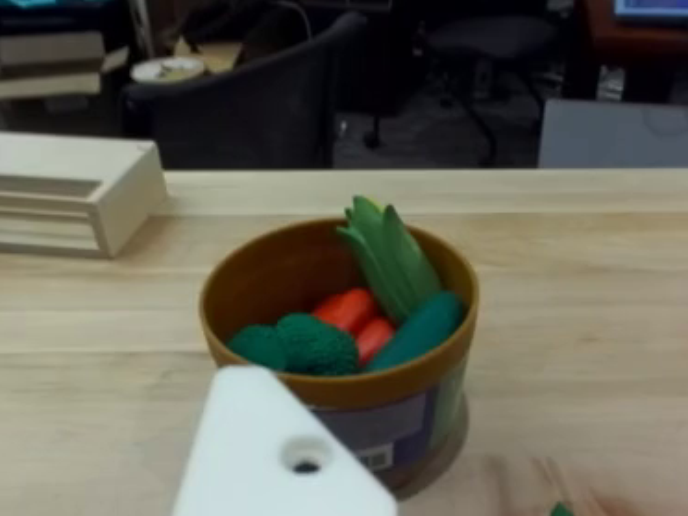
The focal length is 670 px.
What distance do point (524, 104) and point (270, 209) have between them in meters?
2.816

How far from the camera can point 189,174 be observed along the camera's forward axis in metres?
0.672

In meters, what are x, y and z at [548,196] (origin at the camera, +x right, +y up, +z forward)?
(0.187, 0.056, 0.608)

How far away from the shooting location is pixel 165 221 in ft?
1.962

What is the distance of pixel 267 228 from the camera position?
58.1cm

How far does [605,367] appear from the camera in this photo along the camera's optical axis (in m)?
0.417

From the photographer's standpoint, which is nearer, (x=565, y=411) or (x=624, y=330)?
(x=565, y=411)

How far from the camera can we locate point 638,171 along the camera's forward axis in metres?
0.643

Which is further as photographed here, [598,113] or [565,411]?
[598,113]

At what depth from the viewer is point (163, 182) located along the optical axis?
0.631 meters

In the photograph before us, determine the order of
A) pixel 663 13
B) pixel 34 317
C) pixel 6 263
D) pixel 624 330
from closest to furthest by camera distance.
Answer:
1. pixel 624 330
2. pixel 34 317
3. pixel 6 263
4. pixel 663 13

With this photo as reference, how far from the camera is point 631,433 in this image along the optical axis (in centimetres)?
37.0

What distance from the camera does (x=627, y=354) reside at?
1.396ft

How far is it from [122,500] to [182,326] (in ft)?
0.472

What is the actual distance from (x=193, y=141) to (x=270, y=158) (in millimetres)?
159

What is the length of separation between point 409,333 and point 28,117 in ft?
9.540

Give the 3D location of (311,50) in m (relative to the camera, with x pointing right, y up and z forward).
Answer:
(-0.052, 0.340, 1.137)

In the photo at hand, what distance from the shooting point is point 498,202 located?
1.974ft

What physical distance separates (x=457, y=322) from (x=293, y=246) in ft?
0.358

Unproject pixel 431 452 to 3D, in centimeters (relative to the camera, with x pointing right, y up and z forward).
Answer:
(4.5, -10.0, 34.0)

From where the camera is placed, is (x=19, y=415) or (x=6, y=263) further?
(x=6, y=263)

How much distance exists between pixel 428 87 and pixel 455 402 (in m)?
3.219

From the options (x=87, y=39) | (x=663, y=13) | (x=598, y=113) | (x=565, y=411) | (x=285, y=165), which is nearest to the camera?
(x=565, y=411)
